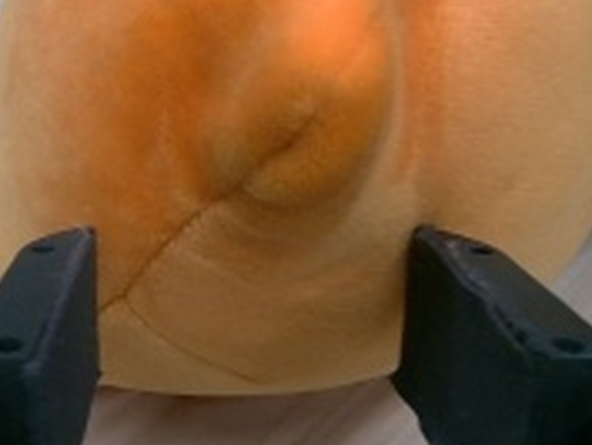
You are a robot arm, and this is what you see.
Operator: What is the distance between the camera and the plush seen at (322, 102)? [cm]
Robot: 10.6 centimetres.
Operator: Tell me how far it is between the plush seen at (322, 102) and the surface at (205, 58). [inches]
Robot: 0.8 inches.
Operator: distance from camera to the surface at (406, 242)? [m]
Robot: 0.107 metres.
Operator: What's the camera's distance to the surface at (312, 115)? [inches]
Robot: 4.2 inches.
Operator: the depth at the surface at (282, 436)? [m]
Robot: 0.162 metres.
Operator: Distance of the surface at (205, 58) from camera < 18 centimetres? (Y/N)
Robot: Y.
